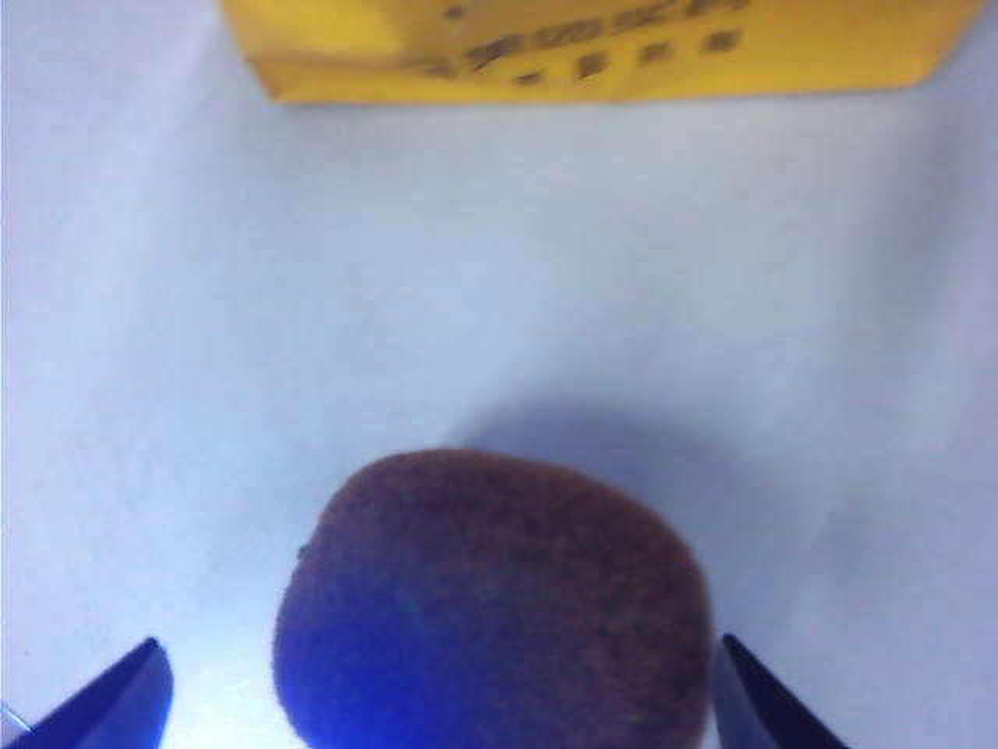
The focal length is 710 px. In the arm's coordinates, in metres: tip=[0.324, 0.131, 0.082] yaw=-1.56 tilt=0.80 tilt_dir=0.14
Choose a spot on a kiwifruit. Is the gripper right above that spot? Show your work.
Kiwifruit: pixel (490, 601)
Where the gripper would land: (448, 644)
Error right in the image ≈ 0.006 m
Error up in the image ≈ 0.006 m
Image right, in the arm's axes = (cos(yaw), sin(yaw)) = (cos(-1.56), sin(-1.56)) = (0.011, -1.000)
Image up, in the arm's axes = (-sin(yaw), cos(yaw)) = (1.000, 0.011)
Move = error right · image right + error up · image up = 0.006 · (0.011, -1.000) + 0.006 · (1.000, 0.011) = (0.006, -0.006) m
Goal = tip + move = (0.324, 0.131) + (0.006, -0.006) = (0.330, 0.125) m
Length of the move = √(0.006² + (-0.006)²) = 0.008 m
Lined up (within 0.02 m)? 0.008 < 0.02, so yes
